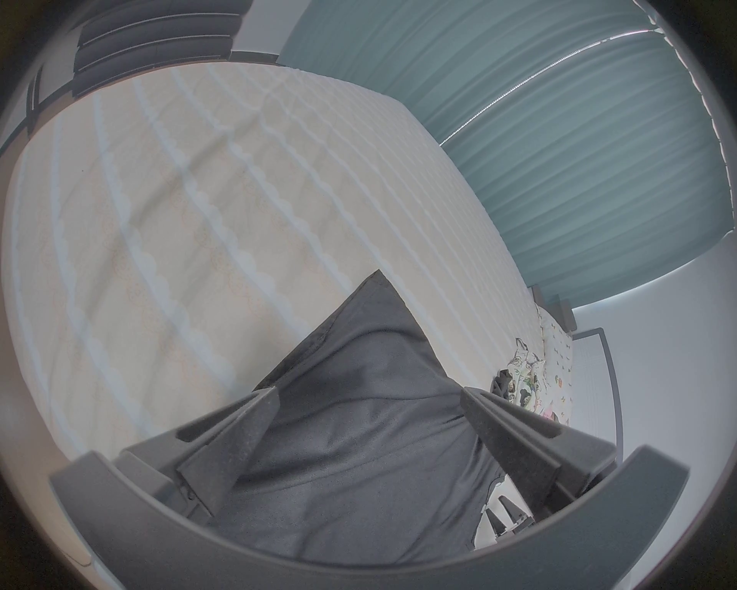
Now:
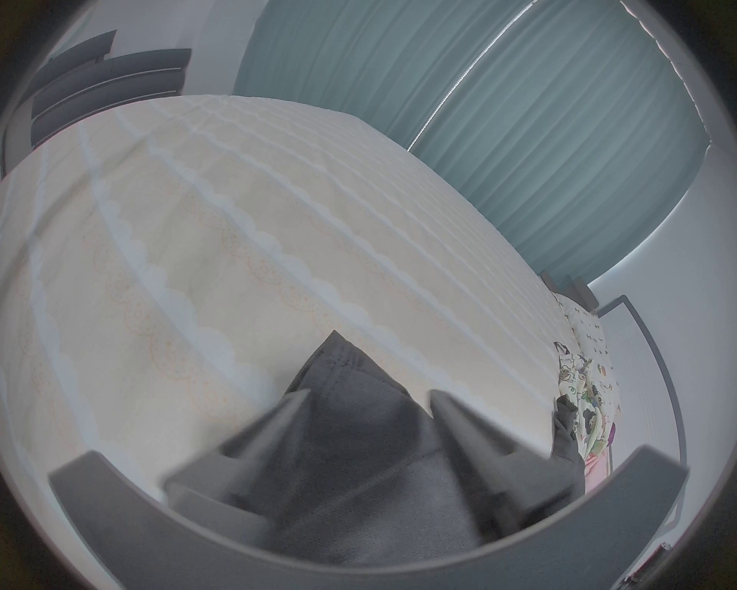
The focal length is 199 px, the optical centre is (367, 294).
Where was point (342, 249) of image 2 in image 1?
[384, 230]
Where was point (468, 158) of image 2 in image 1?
[492, 165]
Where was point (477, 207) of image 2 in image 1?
[489, 211]
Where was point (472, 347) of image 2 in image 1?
[443, 304]
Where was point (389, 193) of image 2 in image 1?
[415, 193]
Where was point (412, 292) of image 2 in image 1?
[416, 263]
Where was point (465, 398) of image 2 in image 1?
[433, 327]
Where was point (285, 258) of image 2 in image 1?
[358, 228]
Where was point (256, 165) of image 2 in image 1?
[338, 160]
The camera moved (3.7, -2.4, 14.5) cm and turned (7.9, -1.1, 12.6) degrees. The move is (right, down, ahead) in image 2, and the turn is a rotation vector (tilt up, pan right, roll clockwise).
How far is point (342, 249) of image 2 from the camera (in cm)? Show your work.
In image 1: (384, 230)
Lens distortion: small
With the camera's turn undone = (384, 230) rotated by (-7.9, 1.1, -12.6) degrees = (376, 256)
Disparity in x = 376 - 342 = 34 px
Pixels from centre = 376 - 367 = 9 px
Depth = (focal length * move right - pixels from centre * move ahead) / disparity = (199 * 3.7 - 9 * 14.5) / 34 = (736.3 - 130.5) / 34 = 605.8 / 34 = 17.8 cm
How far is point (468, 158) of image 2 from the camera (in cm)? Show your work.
In image 1: (492, 165)
Lens distortion: too large to triangulate
Depth by eye ≈ 98.9 cm
